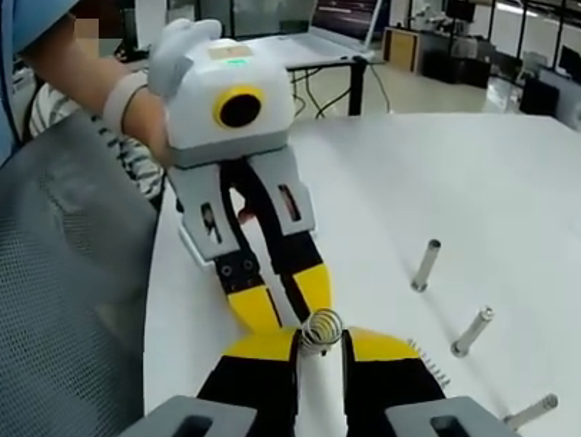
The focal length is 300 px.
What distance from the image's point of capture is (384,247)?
320mm

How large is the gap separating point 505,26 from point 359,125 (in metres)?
5.876

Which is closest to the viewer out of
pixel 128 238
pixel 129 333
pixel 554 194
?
pixel 129 333

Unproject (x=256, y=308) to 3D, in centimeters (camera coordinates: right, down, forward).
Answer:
(-2.0, 5.2, 17.0)

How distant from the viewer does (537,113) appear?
3009 millimetres

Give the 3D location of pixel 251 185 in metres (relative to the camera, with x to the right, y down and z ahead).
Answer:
(-0.026, -0.021, 0.197)

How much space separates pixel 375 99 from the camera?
310.0 centimetres

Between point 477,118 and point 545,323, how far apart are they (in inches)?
24.52

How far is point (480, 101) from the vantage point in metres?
3.315

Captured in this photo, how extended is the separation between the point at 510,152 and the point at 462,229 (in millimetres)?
333

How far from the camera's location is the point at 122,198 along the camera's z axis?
322mm

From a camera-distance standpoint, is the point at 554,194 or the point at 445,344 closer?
the point at 445,344

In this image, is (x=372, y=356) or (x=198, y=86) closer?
(x=372, y=356)

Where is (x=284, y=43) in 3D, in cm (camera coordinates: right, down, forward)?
(-2.1, -39.8, 61.4)

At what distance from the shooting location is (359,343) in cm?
10.0

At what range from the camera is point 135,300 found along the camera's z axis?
28.3 cm

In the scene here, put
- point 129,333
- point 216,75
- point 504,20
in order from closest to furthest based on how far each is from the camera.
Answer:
point 216,75 < point 129,333 < point 504,20

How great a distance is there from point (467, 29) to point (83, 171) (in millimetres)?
5618

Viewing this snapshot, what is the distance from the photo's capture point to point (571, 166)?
18.32 inches

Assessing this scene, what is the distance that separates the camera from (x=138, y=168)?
2.813 feet

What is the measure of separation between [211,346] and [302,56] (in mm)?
495

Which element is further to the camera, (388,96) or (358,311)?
(388,96)

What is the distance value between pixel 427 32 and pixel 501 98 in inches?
61.87
